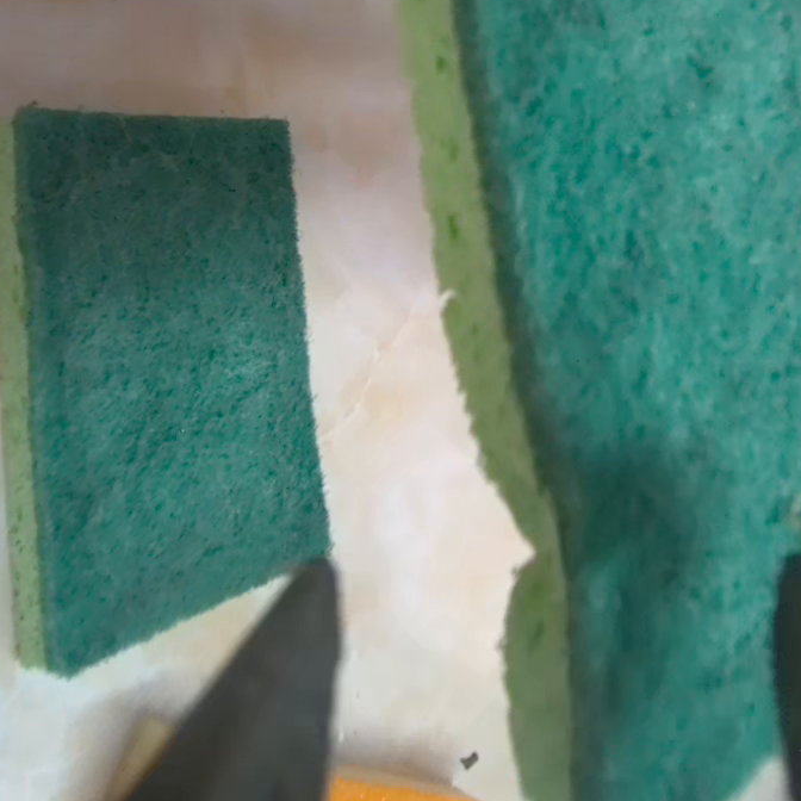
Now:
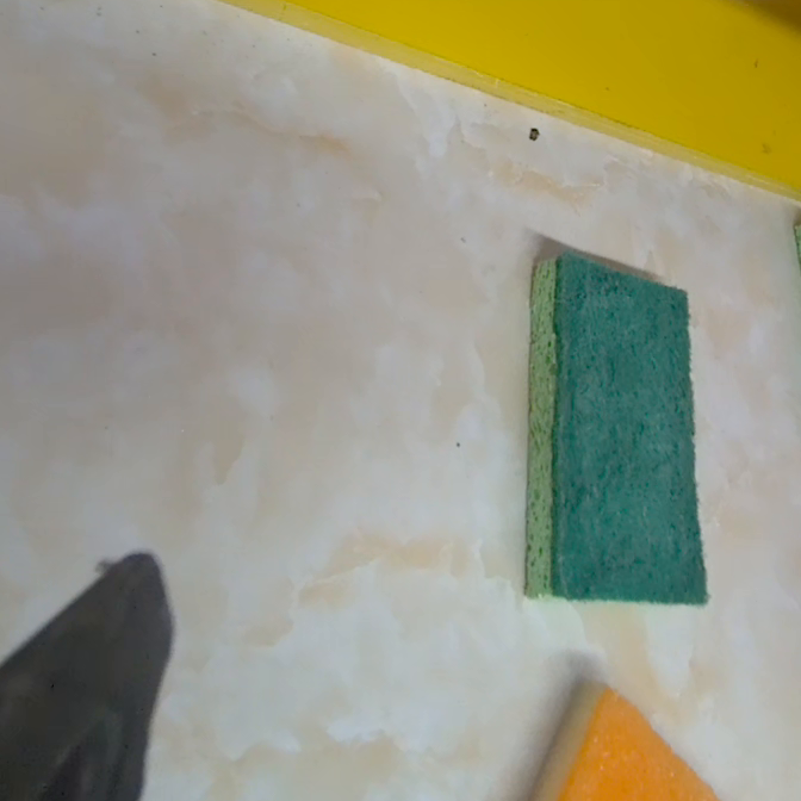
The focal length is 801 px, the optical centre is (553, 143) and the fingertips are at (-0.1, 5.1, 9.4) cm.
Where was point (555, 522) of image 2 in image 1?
[44, 561]
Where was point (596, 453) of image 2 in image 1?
[118, 428]
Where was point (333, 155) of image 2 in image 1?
out of view
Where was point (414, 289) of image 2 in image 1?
out of view
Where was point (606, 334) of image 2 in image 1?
[129, 228]
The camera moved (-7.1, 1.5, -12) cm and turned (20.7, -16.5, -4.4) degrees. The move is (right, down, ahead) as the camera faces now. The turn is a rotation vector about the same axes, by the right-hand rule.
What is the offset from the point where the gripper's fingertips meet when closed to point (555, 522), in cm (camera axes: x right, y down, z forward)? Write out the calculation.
Match in image 1: (44, 561)
Lens distortion: small
Without the rotation = (44, 561) rotated by (-20.7, 16.5, 4.4) degrees = (191, 880)
Shift in x = 191 - 555 = -364 px
Pixels from centre = 191 - 553 = -362 px
Depth = (focal length * move right - pixels from centre * move ahead) / shift = (801 * (-7.1) - (-362) * (-12)) / (-364) = (-5687.1 - 4344) / (-364) = -10031.1 / (-364) = 27.6 cm
Right of the camera: about 0.1 cm
Down from the camera: about 12.2 cm
Offset = (right, down, depth) - fingertips = (0.1, 12.2, 27.6) - (-0.1, 5.1, 9.4) = (0.2, 7.1, 18.2) cm
Is that point where the fingertips would close? no
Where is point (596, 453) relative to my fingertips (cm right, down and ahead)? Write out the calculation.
Match in image 1: (118, 428)
Lens distortion: small
Without the rotation = (118, 428) rotated by (-20.7, 16.5, 4.4) degrees = (296, 725)
Shift in x = 296 - 596 = -300 px
Pixels from centre = 296 - 553 = -257 px
Depth = (focal length * move right - pixels from centre * move ahead) / shift = (801 * (-7.1) - (-257) * (-12)) / (-300) = (-5687.1 - 3084) / (-300) = -8771.1 / (-300) = 29.2 cm
Right of the camera: about 1.6 cm
Down from the camera: about 10.6 cm
Offset = (right, down, depth) - fingertips = (1.6, 10.6, 29.2) - (-0.1, 5.1, 9.4) = (1.7, 5.5, 19.8) cm
Is that point where the fingertips would close? no
